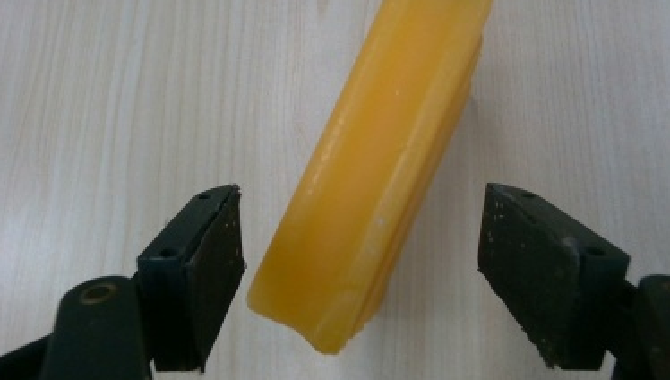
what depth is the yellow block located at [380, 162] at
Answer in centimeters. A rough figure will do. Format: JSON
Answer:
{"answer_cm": 10}
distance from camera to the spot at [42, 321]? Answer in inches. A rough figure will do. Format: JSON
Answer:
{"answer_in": 8}
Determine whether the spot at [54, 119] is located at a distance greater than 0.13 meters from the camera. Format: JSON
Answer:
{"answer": true}
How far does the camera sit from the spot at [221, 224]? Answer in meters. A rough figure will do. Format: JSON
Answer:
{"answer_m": 0.08}
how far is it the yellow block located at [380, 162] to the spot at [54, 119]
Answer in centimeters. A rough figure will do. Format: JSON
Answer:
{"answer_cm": 21}
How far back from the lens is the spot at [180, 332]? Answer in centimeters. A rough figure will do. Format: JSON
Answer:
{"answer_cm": 7}
